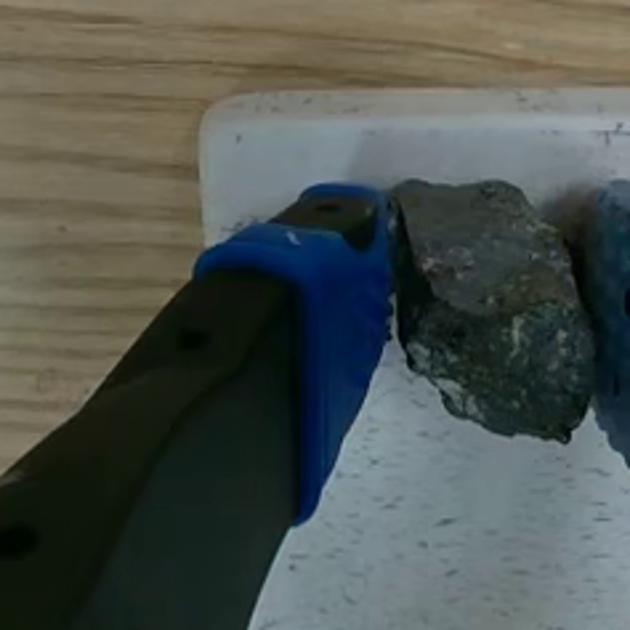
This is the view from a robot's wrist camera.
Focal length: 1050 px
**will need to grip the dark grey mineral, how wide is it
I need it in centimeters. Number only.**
2.2

